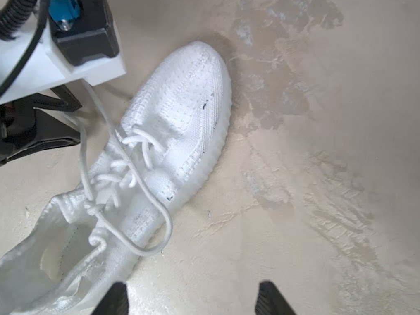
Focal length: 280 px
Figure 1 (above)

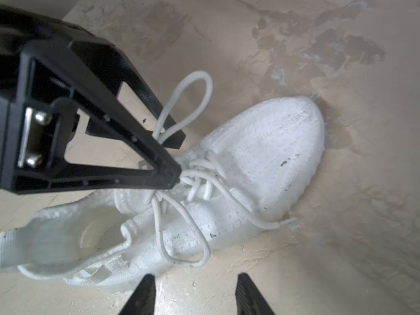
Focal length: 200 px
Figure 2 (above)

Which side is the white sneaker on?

Left

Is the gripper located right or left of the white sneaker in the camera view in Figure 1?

Right

